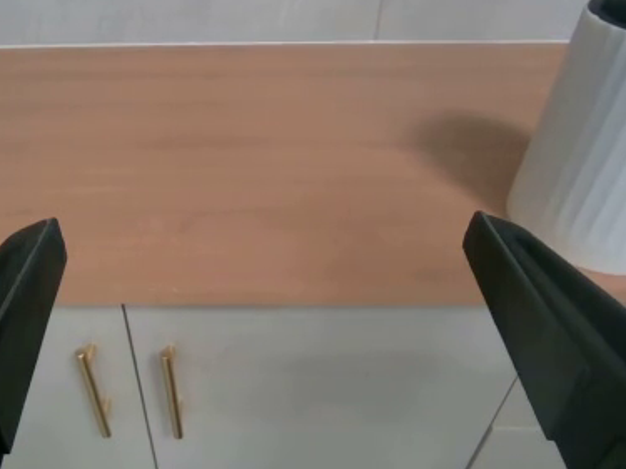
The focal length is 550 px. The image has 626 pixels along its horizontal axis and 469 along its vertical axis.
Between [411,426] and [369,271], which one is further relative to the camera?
[411,426]

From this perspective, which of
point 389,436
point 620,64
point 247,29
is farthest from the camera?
point 247,29

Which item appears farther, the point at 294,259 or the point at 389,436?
the point at 389,436

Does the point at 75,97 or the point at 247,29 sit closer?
the point at 75,97

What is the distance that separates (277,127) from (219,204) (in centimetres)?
19.0

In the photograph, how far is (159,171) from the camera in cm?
60.3

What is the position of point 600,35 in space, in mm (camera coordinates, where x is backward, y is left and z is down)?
(-445, -208, -146)

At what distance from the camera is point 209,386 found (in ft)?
1.83

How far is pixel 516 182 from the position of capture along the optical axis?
56.1 cm

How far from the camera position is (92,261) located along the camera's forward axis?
1.551 ft

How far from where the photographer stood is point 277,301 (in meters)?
0.47

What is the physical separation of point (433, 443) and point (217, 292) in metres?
0.38

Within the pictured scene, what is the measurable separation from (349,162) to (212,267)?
243 millimetres

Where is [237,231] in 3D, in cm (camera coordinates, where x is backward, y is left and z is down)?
(-52.8, 7.5, -0.4)

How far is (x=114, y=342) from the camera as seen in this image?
494mm

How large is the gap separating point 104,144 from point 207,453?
1.329 feet

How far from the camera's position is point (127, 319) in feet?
1.55

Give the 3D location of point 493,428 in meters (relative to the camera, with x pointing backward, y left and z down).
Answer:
(-0.672, -0.208, 0.229)

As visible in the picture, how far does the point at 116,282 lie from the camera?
0.45 m

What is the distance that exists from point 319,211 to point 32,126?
15.77 inches

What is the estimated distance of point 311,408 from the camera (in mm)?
605

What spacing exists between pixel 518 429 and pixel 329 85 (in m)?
0.53

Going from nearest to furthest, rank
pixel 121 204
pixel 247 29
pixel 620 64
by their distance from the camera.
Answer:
pixel 620 64, pixel 121 204, pixel 247 29
